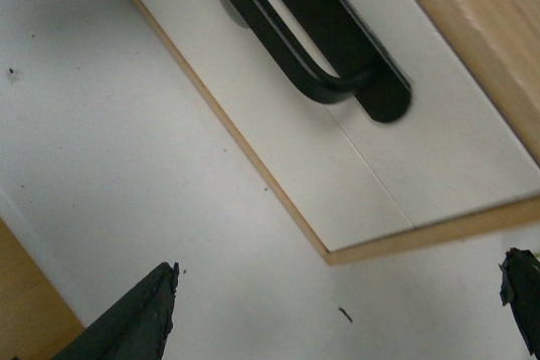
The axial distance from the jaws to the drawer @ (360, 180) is 12.1 centimeters.
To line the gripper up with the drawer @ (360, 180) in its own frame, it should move 3.2 centimeters right and 4.8 centimeters down.
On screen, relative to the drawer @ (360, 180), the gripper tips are lower.
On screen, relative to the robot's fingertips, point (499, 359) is lower.
